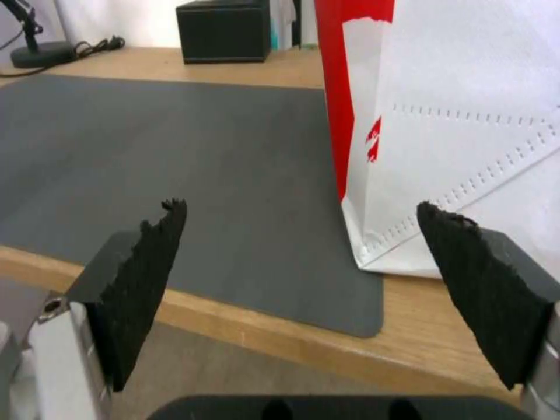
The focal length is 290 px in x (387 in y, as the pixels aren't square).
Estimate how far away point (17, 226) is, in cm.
29.7
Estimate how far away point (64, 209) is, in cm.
31.2
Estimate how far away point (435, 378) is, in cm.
18.0
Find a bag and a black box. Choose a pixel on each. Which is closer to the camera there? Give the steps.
Bag: pixel (442, 88), depth ≈ 16.3 cm
Black box: pixel (220, 31), depth ≈ 65.9 cm
Compare the depths: 16.3 < 65.9
Answer: bag
